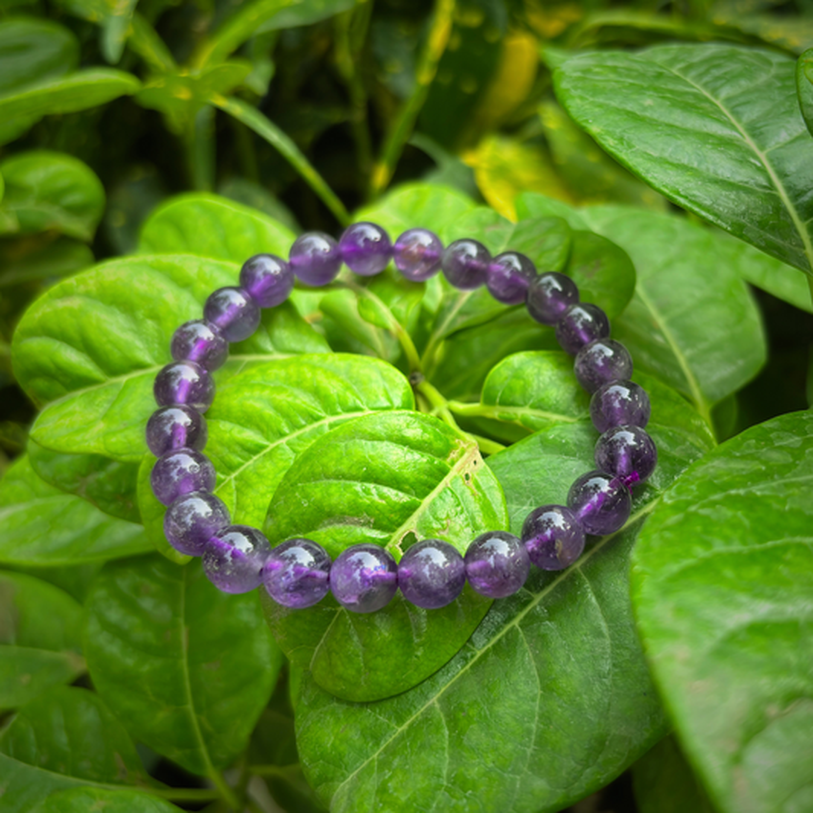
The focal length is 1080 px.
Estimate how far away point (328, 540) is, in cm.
13.2
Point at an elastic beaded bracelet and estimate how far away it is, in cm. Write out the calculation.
Pixel: (426, 557)
Edges: (151, 447), (645, 415)
Apparent span = sqrt((645 - 151)^2 + (447 - 415)^2) = 495 px
Actual span: about 6.4 cm
Distance from the camera = focal length * actual span / apparent span = 1080 * 6.4 / 495 = 14.0 cm
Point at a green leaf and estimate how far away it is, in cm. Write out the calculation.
Pixel: (392, 516)
Edges: (353, 699), (408, 412)
Apparent span = sqrt((408 - 353)^2 + (699 - 412)^2) = 292 px
Actual span: about 3.5 cm
Distance from the camera = focal length * actual span / apparent span = 1080 * 3.5 / 292 = 12.9 cm
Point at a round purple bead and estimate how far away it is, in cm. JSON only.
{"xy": [363, 578], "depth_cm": 12.7}
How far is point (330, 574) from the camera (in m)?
0.130
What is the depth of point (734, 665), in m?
0.103
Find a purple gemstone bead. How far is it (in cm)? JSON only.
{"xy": [432, 574], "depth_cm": 12.8}
